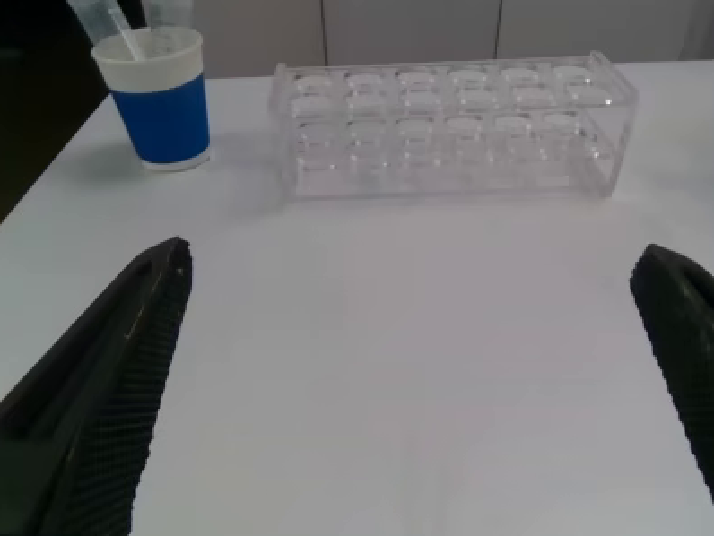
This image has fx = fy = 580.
Operator: What's the minimum gripper opening that fits around the blue-banded white cup? (in centimetres) Answer in JSON.
Robot: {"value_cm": 6.4}
Operator: What does the blue-banded white cup measure lengthwise? (in centimetres) Answer in JSON.
Robot: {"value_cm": 10.4}
